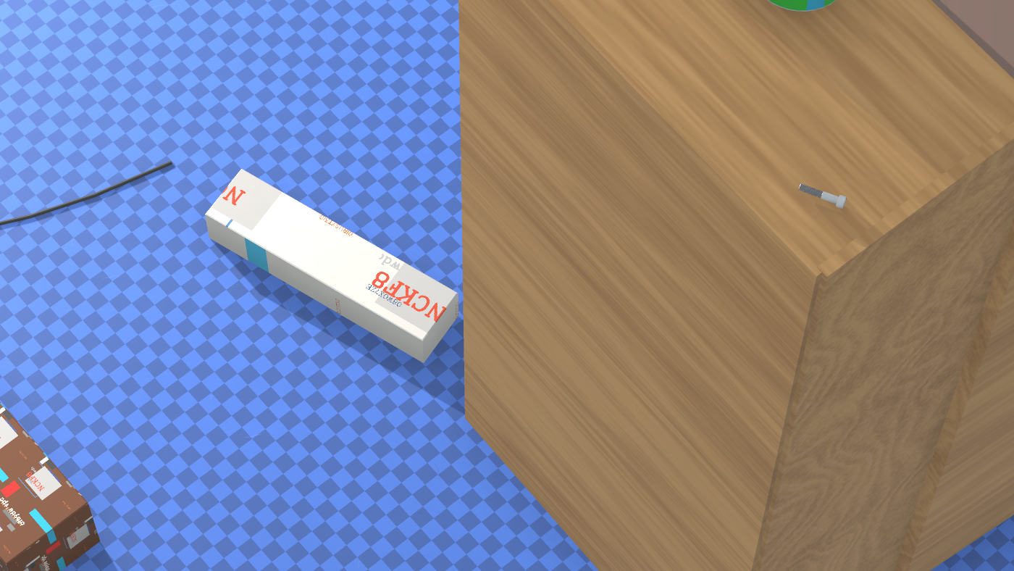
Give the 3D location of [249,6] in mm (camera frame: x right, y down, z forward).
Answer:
(-203, -219, 2201)

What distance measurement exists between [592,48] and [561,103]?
3.30 inches

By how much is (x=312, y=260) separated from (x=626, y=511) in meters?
0.35

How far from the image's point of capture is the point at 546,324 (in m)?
1.76

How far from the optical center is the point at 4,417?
1956mm

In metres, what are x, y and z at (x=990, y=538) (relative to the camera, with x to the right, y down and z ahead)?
(0.345, 0.181, 1.993)

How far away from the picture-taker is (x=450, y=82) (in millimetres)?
2170

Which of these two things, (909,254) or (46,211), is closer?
(909,254)

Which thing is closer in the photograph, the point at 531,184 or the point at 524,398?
the point at 531,184

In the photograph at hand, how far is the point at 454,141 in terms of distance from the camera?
2145 mm

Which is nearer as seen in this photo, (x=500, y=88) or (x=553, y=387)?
(x=500, y=88)

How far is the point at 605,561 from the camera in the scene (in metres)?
1.96

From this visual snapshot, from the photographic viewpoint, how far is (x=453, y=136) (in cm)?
214.7

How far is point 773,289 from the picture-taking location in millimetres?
1426

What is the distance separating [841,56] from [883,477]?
1.300ft

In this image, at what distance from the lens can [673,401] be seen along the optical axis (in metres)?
1.65

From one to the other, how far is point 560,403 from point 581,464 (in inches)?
2.36
